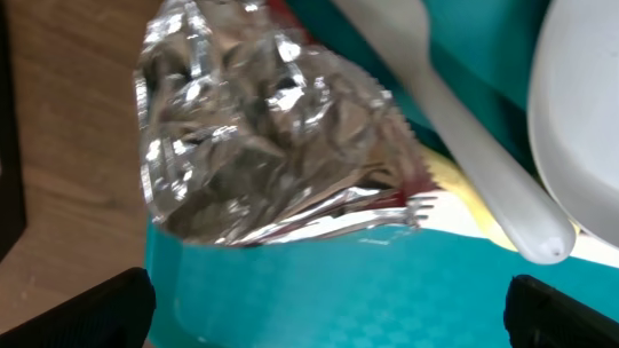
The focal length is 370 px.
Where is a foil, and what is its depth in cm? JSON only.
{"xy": [233, 65], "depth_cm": 10.9}
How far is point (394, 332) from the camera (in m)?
0.24
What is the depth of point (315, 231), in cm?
12.7
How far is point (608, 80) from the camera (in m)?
0.13
